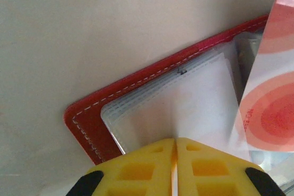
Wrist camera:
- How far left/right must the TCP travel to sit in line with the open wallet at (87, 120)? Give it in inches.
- 1.2 in to the left
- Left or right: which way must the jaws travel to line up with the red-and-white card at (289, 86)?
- right
